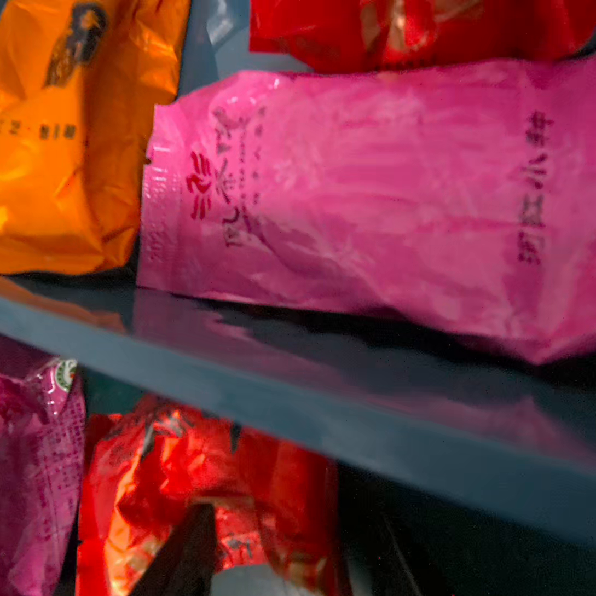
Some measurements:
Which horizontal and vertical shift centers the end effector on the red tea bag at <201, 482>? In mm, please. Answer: Left by 18mm; up by 15mm.
